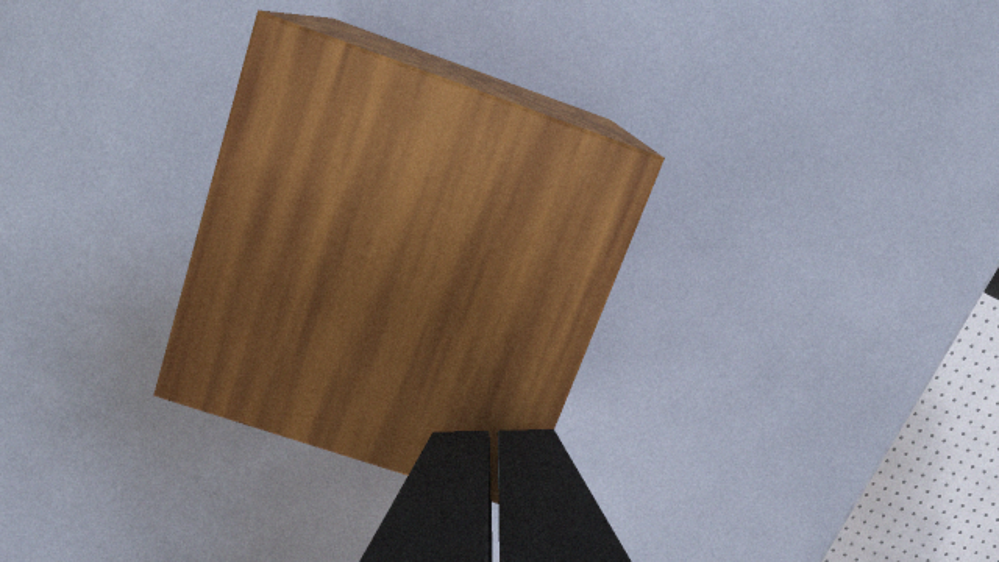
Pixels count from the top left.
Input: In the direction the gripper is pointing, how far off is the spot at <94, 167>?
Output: 52 mm.
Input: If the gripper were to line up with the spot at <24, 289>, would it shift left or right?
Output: Left.
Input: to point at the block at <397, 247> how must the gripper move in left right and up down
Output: Left: 11 mm, up: 29 mm.
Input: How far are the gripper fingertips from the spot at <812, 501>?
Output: 85 mm.
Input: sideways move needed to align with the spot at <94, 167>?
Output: Left: 66 mm.
